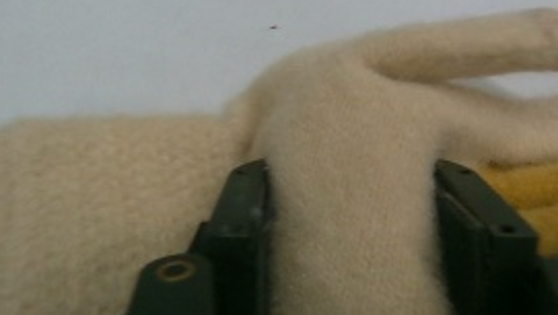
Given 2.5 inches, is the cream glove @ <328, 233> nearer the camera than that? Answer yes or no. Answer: No
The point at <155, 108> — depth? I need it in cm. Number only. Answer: 13.3
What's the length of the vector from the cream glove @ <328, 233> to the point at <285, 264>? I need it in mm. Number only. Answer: 10
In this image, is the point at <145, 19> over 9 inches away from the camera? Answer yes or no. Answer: No
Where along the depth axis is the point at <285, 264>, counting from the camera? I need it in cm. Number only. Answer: 8.3
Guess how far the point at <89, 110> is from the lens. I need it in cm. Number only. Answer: 13.2
